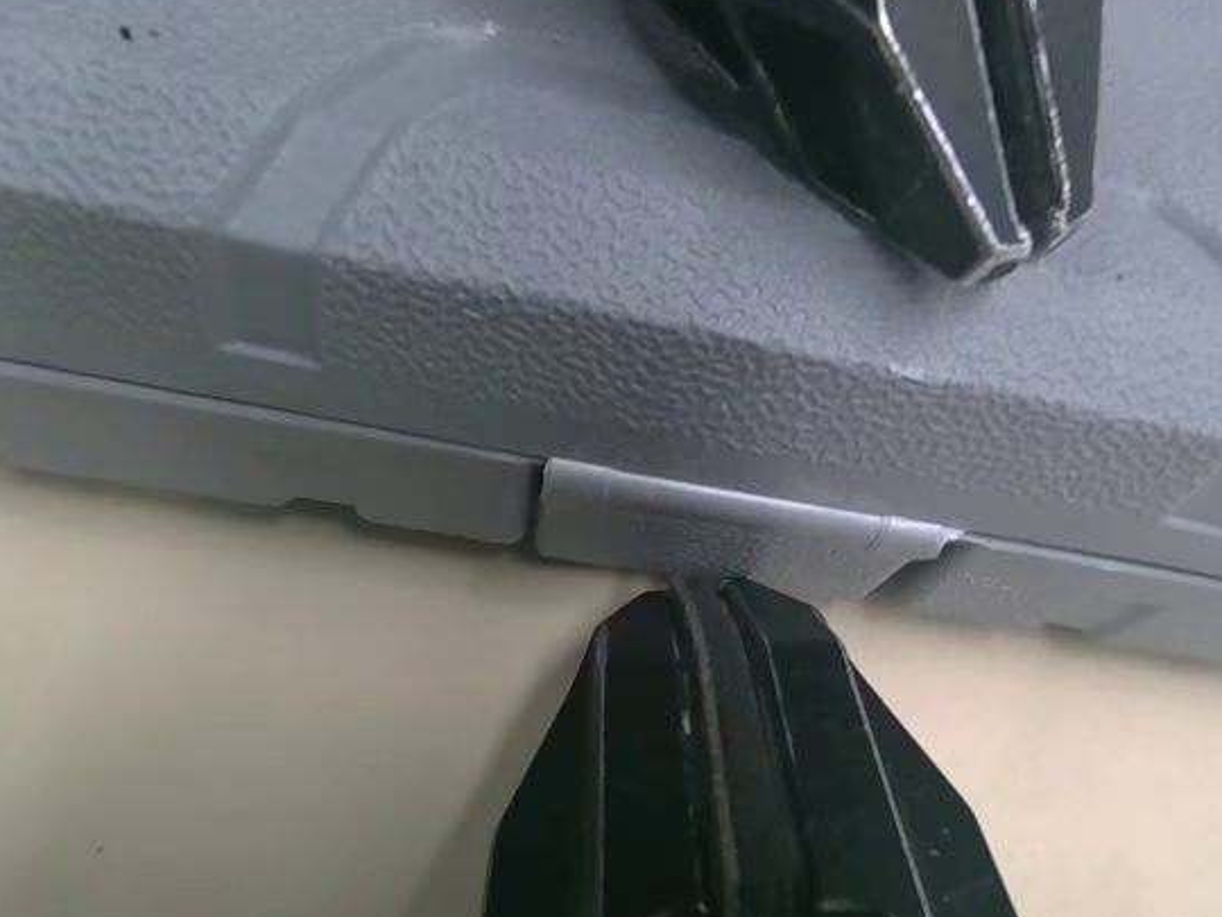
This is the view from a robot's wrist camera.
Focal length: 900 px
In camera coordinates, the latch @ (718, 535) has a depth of 8.6 centimetres.
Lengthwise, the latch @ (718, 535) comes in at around 3.6 centimetres.
